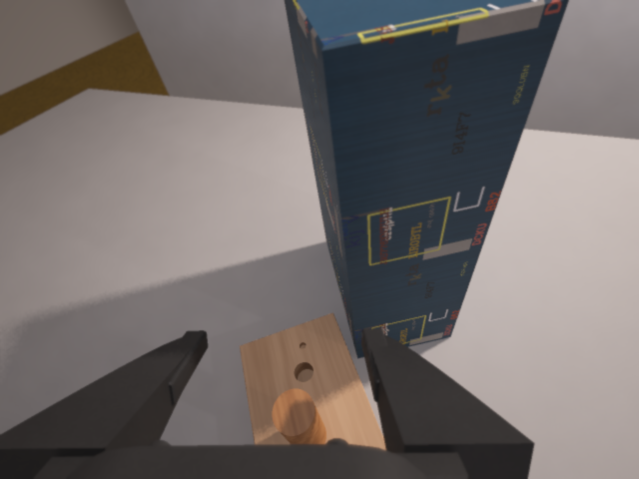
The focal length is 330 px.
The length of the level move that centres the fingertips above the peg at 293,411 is 1.8 cm.
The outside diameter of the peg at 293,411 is 1.8 cm.
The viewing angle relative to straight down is 43 deg.
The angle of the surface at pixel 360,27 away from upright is 90 deg.
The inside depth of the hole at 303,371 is 1.1 cm.
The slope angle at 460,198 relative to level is 90 deg.
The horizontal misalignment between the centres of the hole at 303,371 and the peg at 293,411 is 3.3 cm.
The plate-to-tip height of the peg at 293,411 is 4.3 cm.
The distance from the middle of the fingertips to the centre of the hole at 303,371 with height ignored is 1.6 cm.
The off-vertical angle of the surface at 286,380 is 90 deg.
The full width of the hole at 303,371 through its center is 1.2 cm.
